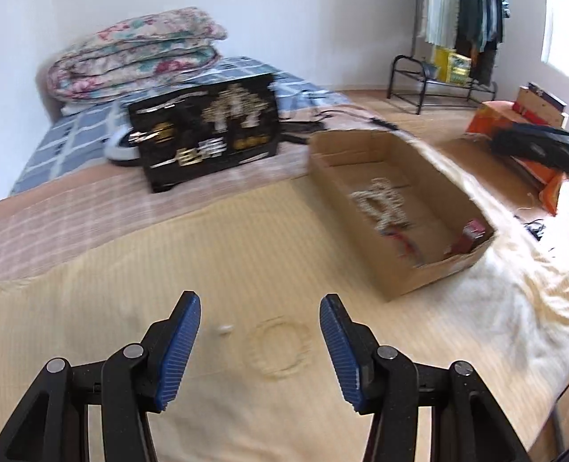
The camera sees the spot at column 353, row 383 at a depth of seven centimetres.
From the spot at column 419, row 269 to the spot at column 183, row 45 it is one hundred ten centimetres.
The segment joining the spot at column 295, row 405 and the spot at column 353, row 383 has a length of sixteen centimetres.
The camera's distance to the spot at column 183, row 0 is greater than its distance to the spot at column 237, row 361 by seventy-eight centimetres.
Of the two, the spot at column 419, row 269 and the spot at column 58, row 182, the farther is the spot at column 58, row 182.
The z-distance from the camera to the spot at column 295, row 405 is nineteen centimetres.
